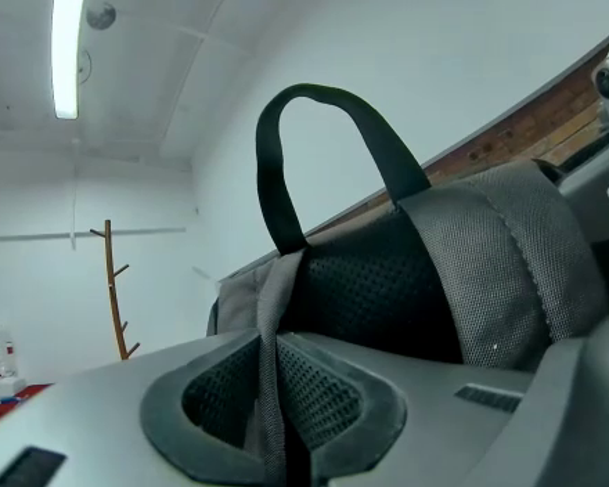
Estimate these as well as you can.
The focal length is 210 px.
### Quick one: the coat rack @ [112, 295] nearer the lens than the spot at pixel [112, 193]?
Yes.

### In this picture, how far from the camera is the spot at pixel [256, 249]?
That's 1.68 m.

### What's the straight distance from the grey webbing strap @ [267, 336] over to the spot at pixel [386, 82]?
About 1.19 m.

